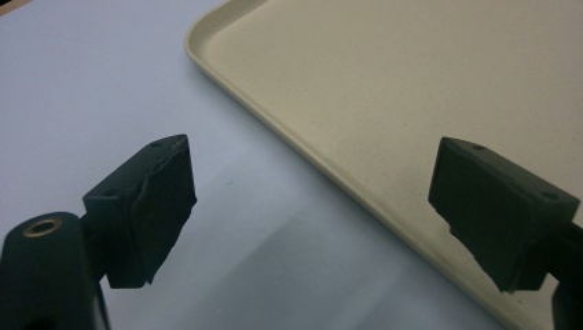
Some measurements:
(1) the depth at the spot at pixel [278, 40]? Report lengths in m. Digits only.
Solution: 0.193
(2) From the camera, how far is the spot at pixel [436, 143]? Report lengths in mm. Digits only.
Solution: 142
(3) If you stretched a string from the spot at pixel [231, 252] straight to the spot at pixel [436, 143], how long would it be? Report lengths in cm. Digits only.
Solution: 10.8
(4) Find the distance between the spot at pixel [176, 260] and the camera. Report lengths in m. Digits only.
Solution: 0.133
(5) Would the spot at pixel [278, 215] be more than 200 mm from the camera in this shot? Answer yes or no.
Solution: No
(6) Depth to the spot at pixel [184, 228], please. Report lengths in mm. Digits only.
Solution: 140
